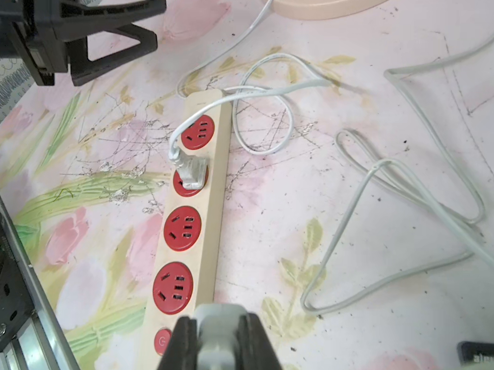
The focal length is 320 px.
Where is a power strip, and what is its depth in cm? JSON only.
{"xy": [191, 220], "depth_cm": 27.8}
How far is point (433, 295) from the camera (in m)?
0.206
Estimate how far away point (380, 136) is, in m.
0.265
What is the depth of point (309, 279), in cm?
24.2
